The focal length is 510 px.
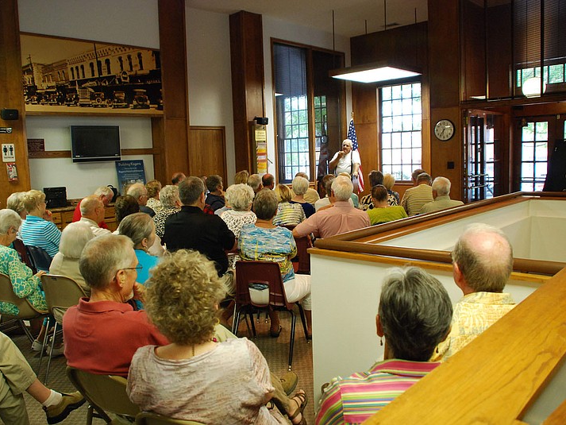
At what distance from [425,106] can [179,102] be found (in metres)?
5.25

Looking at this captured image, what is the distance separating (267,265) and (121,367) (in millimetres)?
1545

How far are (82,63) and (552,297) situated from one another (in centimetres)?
778

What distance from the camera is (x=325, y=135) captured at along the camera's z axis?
11.8 meters

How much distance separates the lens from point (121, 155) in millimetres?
8570

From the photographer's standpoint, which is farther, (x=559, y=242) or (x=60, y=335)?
(x=559, y=242)

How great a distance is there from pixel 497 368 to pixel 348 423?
18.1 inches

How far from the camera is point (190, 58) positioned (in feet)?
30.5

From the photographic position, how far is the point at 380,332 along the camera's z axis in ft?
5.19

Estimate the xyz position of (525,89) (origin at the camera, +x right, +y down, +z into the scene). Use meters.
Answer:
(4.27, -2.17, 9.16)

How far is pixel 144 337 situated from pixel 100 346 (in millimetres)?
187

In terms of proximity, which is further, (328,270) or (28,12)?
(28,12)

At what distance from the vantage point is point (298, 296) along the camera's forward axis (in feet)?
12.3

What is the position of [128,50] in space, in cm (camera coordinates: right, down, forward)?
(-249, -262, 829)

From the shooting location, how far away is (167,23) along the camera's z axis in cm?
875

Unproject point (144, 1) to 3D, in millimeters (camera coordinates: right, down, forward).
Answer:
(-2280, -3485, 8453)

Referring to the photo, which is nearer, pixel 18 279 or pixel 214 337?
pixel 214 337

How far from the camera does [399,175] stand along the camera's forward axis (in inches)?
463

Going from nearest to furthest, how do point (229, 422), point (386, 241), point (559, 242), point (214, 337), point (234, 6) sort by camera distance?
point (229, 422) → point (214, 337) → point (386, 241) → point (559, 242) → point (234, 6)

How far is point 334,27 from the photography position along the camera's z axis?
11350mm

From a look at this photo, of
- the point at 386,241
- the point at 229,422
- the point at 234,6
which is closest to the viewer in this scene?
the point at 229,422

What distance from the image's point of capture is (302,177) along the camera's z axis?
5849 millimetres

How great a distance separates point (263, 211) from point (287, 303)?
687 mm
